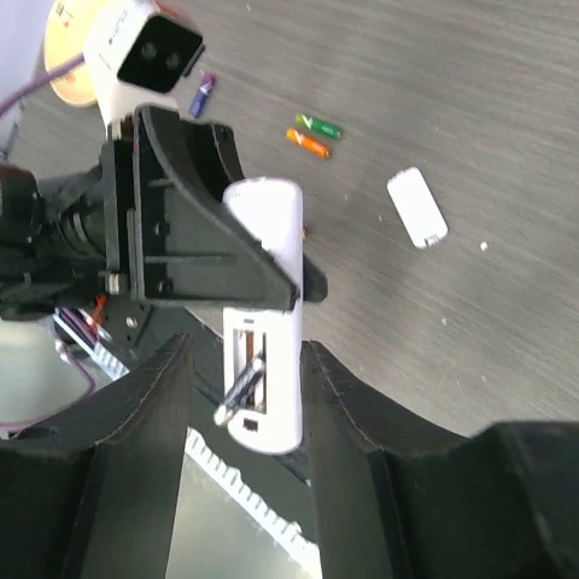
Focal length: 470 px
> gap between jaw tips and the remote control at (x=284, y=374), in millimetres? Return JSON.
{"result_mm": 92}
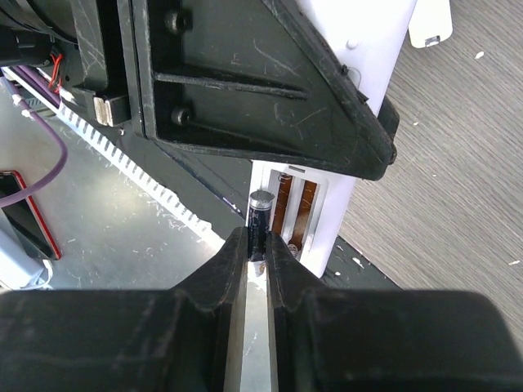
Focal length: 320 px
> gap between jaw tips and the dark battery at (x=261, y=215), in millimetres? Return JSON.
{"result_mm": 17}
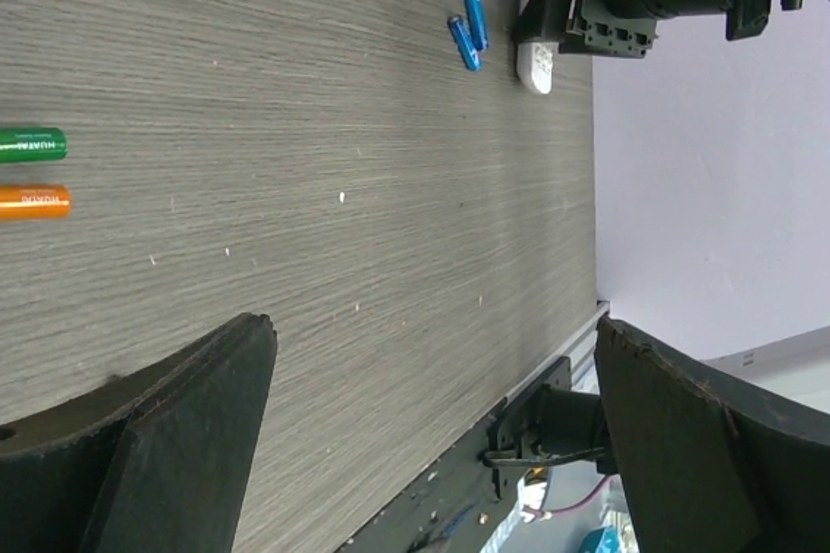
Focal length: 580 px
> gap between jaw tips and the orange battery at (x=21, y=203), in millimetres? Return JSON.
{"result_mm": 128}
